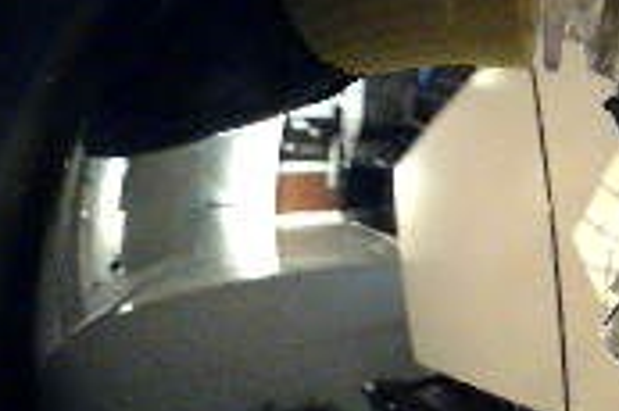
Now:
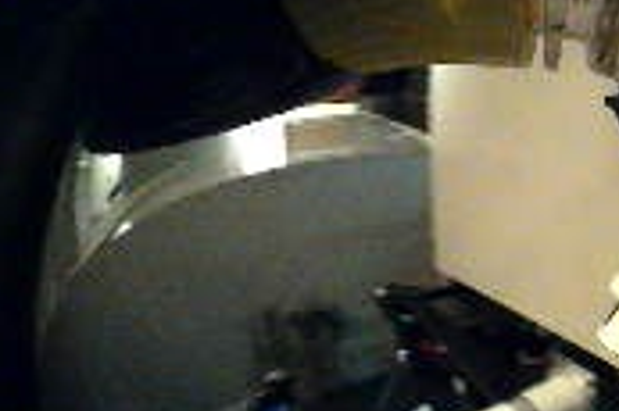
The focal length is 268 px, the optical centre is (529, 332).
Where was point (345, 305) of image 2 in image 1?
[338, 404]
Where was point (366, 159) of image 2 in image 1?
[351, 267]
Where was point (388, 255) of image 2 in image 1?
[375, 358]
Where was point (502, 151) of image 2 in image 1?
[449, 261]
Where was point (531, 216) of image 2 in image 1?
[473, 308]
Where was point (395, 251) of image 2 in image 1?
[382, 355]
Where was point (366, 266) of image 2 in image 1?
[356, 368]
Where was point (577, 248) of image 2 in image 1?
[505, 327]
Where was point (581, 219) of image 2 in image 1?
[503, 305]
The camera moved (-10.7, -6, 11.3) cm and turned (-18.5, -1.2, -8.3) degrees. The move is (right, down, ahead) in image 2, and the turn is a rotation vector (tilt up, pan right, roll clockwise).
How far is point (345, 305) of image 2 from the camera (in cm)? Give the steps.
In image 1: (338, 404)
Lens distortion: too large to triangulate
Estimated depth ≈ 175.8 cm
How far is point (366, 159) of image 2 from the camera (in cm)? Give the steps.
In image 1: (351, 267)
Lens distortion: too large to triangulate
Estimated depth ≈ 131.4 cm
